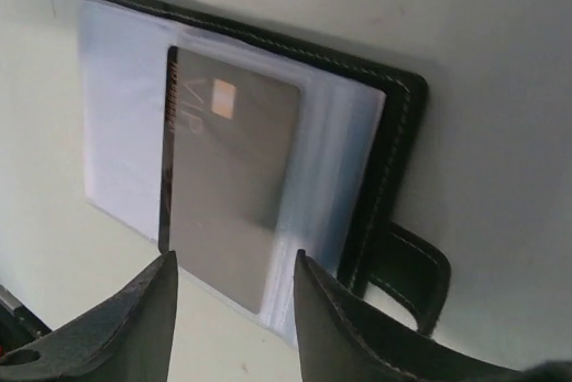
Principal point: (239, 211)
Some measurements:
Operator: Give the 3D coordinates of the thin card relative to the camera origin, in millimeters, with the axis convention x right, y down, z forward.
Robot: (-3, -35, 157)
